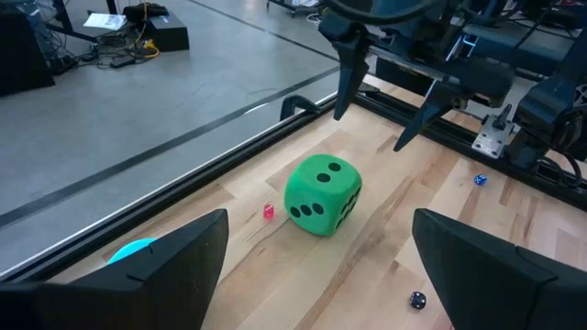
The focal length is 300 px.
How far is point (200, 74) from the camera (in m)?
2.598
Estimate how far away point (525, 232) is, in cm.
44.8
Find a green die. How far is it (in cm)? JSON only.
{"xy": [323, 188], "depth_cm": 35.6}
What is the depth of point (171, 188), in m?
0.409
